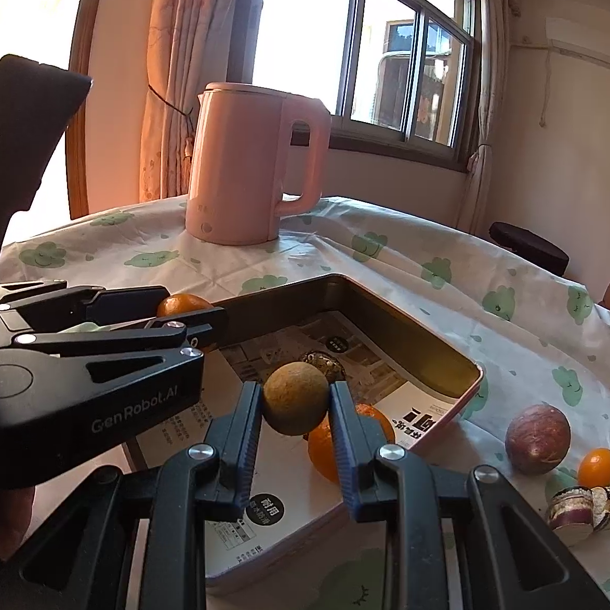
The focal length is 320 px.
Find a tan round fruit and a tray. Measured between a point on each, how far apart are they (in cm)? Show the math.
Tan round fruit: at (295, 390), depth ~ 10.9 cm
Tray: at (402, 369), depth ~ 23.5 cm
Difference in the image plane ~ 8.7 cm
Depth difference = 23.5 - 10.9 = 12.6 cm
Total distance = sqrt(difference in the image plane**2 + depth difference**2) = sqrt(8.7**2 + 12.6**2) = 15.3 cm
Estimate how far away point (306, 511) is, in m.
0.137
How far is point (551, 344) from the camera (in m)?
0.278
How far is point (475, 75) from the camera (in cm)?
149.4
